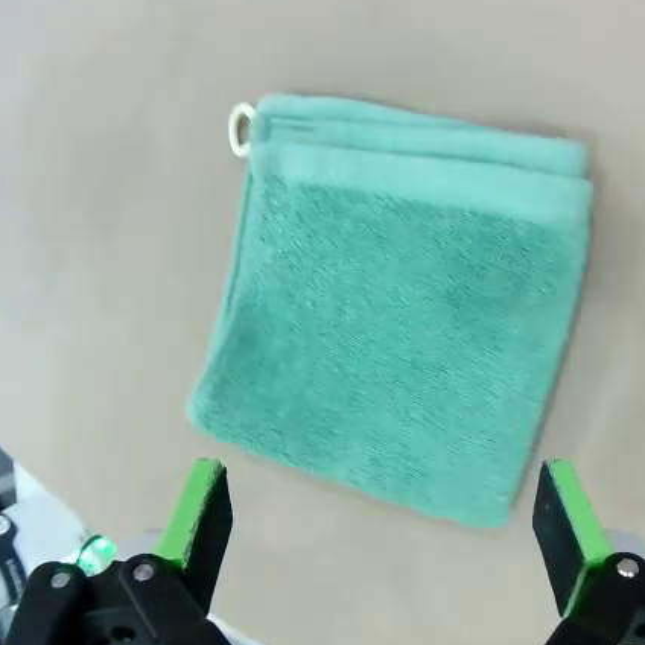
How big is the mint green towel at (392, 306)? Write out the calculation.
True size ≈ 18.7 cm
Edge pixels: (353, 485), (435, 118)
Size in the image = √((435 − 353)² + (485 − 118)²) = 376 px
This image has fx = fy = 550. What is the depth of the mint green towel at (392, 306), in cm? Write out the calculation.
Distance from the camera = focal length × true size ÷ size in the image = 550 × 18.7 ÷ 376 = 27.4 cm
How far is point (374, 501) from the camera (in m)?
0.29
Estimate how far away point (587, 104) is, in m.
0.22
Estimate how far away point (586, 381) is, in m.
0.24
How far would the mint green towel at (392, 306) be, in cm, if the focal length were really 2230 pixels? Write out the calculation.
Distance from the camera = focal length × true size ÷ size in the image = 2230 × 18.7 ÷ 376 = 110.9 cm
